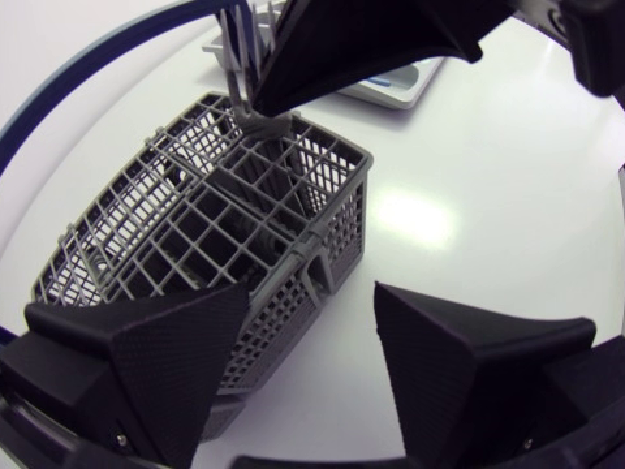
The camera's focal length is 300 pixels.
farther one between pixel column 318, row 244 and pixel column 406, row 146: pixel column 406, row 146
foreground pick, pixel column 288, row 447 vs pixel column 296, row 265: pixel column 296, row 265
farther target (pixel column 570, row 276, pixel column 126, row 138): pixel column 126, row 138
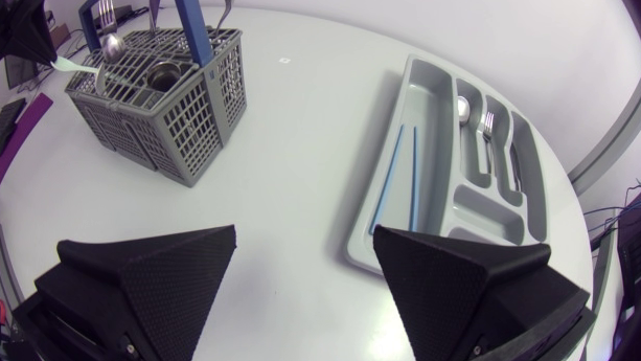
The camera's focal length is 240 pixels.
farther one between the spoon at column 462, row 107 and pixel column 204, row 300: spoon at column 462, row 107
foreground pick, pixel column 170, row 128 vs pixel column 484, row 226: pixel column 170, row 128
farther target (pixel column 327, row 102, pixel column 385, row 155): pixel column 327, row 102
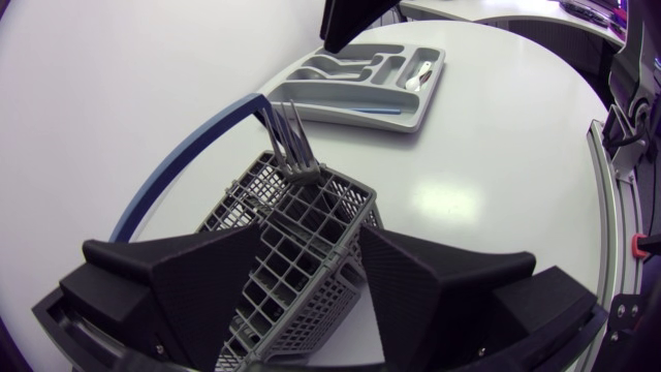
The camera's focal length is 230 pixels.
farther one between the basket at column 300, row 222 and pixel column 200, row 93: pixel column 200, row 93
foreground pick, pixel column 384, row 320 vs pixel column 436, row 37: pixel column 384, row 320
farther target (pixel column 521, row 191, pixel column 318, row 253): pixel column 521, row 191
